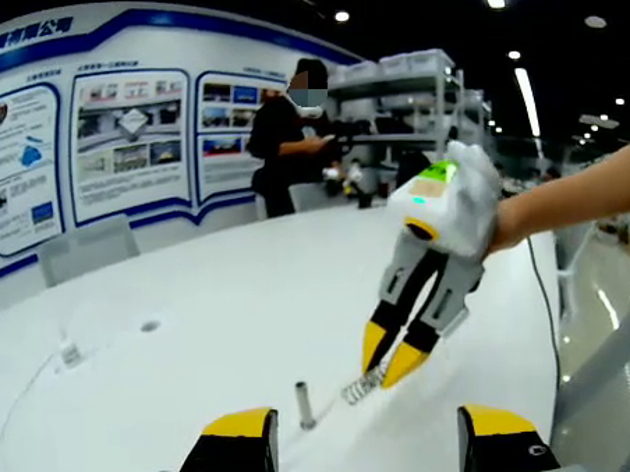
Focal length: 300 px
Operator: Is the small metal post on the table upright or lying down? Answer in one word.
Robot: Upright
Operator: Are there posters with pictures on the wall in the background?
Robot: Yes, on the left wall.
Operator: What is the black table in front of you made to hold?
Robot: The table is white, not black.
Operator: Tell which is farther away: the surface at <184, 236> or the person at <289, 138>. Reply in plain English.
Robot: That would be the surface at <184, 236>.
